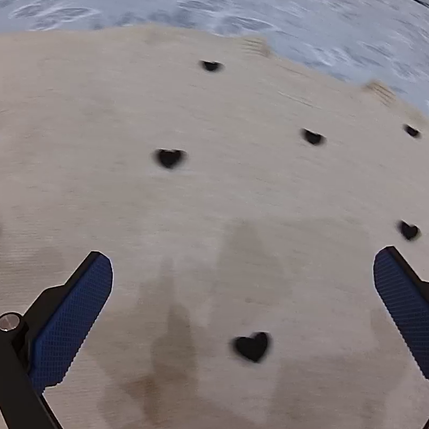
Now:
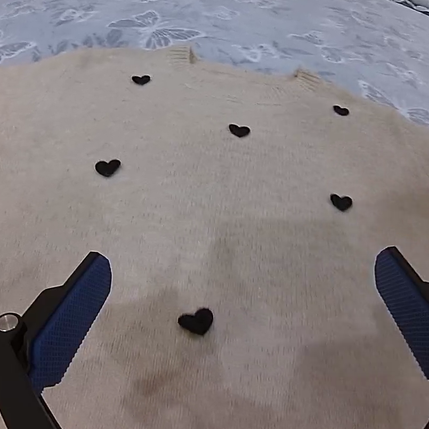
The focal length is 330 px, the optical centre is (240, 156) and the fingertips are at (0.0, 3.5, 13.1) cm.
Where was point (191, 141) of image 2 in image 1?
[262, 141]
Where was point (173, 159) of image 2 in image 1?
[242, 158]
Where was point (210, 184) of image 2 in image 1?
[280, 192]
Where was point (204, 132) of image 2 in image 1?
[277, 134]
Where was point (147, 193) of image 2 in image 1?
[211, 193]
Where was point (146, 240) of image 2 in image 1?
[207, 246]
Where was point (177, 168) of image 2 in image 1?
[245, 169]
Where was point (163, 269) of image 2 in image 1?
[222, 281]
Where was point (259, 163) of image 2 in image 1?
[330, 176]
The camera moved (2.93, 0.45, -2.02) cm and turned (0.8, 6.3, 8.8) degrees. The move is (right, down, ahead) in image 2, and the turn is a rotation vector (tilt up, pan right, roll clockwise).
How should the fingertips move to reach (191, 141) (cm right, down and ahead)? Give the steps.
Match in image 1: (262, 141)
Lens distortion: small
Corrected for the turn = (262, 141) rotated by (-0.8, -6.3, -8.8) degrees = (224, 145)
Disparity in x = 224 - 191 = 33 px
Pixels from centre = 224 - 240 = -16 px
Depth = (focal length · move right - pixels from centre · move ahead) / disparity = (330 · 2.93 - (-16) · (-2.02)) / 33 = (966.9 - 32.32) / 33 = 934.58 / 33 = 28.3 cm
Right of the camera = (x - centre x) · depth / focal length = (191 - 240) · 28.3 / 330 = -4.2 cm
Down from the camera = (y - centre y) · depth / focal length = (141 - 156) · 28.3 / 330 = -1.3 cm
From the fingertips = (right, down, depth) - fingertips = (-4.2, -1.3, 28.3) - (0.0, 3.5, 13.1) = (-4.2, -4.8, 15.2) cm
Between the fingers? no
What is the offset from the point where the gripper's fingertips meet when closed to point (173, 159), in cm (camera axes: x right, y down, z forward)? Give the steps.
Match in image 1: (242, 158)
Lens distortion: small
Corrected for the turn = (242, 158) rotated by (-0.8, -6.3, -8.8) degrees = (206, 165)
Disparity in x = 206 - 173 = 33 px
Pixels from centre = 206 - 240 = -34 px
Depth = (focal length · move right - pixels from centre · move ahead) / disparity = (330 · 2.93 - (-34) · (-2.02)) / 33 = (966.9 - 68.68) / 33 = 898.22 / 33 = 27.2 cm
Right of the camera = (x - centre x) · depth / focal length = (173 - 240) · 27.2 / 330 = -5.5 cm
Down from the camera = (y - centre y) · depth / focal length = (159 - 156) · 27.2 / 330 = 0.2 cm
From the fingertips = (right, down, depth) - fingertips = (-5.5, 0.2, 27.2) - (0.0, 3.5, 13.1) = (-5.5, -3.3, 14.1) cm
Between the fingers? no
